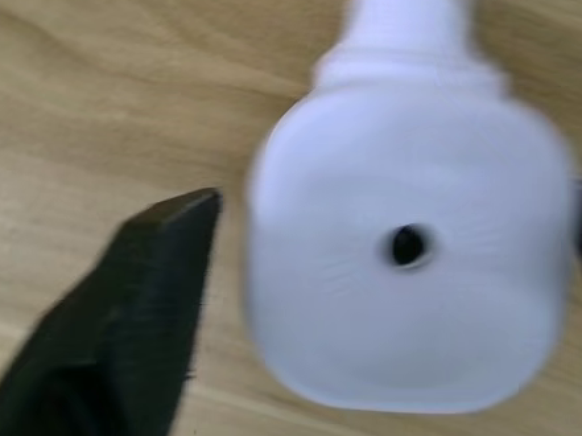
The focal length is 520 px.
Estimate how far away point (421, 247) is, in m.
0.09
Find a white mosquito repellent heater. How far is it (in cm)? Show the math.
Position in the image: (416, 196)
Edge pixels: (260, 151), (576, 173)
Span in the image = sqrt((576 - 260)^2 + (173 - 151)^2) = 317 px
Real span: about 5.4 cm
Depth = focal length * real span / span in the image = 520 * 5.4 / 317 = 8.9 cm
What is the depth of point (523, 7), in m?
0.12
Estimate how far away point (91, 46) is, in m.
0.11
